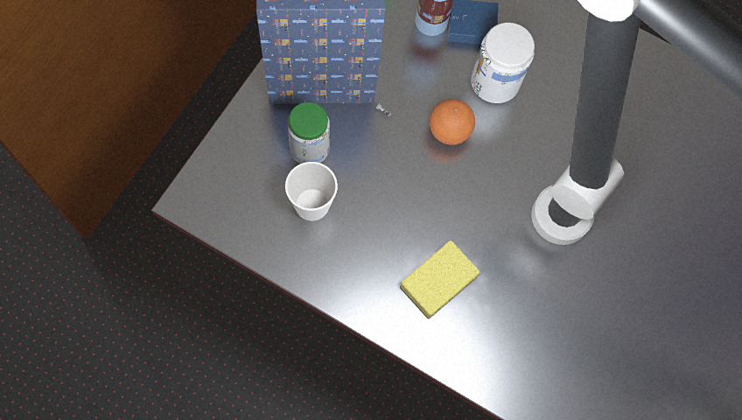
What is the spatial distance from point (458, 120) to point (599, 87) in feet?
1.364

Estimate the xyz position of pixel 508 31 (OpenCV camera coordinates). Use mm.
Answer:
(229, -295, 1466)

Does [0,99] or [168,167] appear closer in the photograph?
[0,99]

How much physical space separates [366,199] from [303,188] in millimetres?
109

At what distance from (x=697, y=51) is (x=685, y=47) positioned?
0.013m

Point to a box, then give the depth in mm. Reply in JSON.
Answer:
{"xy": [472, 20], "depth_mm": 1597}

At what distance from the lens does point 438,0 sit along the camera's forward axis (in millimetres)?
1504

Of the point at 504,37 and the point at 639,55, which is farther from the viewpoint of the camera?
the point at 639,55

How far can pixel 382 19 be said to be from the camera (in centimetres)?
130.2

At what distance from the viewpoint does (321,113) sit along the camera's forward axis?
4.658ft

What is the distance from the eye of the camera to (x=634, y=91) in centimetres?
159.8

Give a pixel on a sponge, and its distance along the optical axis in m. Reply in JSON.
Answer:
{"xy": [439, 279], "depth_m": 1.428}

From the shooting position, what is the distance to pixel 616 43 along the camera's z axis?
1009 mm

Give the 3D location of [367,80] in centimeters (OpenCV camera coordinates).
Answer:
(-0.5, -21.8, 148.1)

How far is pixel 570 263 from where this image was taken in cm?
148.5

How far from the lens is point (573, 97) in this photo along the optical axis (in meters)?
1.587

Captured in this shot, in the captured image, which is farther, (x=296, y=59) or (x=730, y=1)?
(x=730, y=1)

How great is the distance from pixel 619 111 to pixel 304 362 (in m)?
1.214

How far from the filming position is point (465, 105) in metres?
1.498
